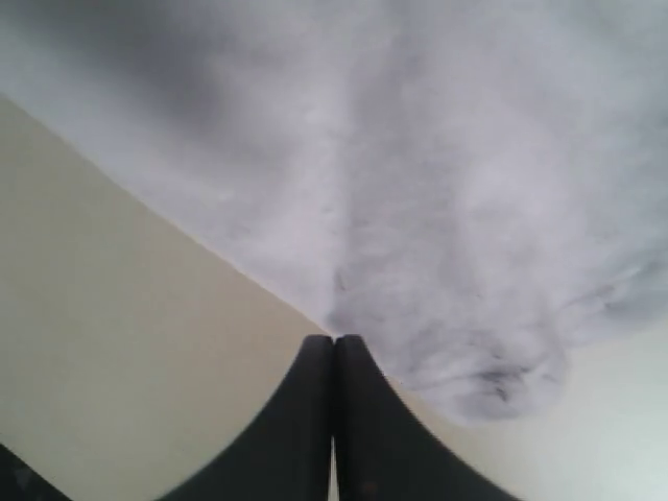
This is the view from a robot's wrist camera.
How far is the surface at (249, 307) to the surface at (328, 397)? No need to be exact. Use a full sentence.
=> The distance from the surface at (249, 307) to the surface at (328, 397) is 91 mm.
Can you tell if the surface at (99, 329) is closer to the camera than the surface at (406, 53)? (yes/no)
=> no
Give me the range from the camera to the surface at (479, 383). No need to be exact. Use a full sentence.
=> Looking through the camera, the surface at (479, 383) is about 178 mm away.
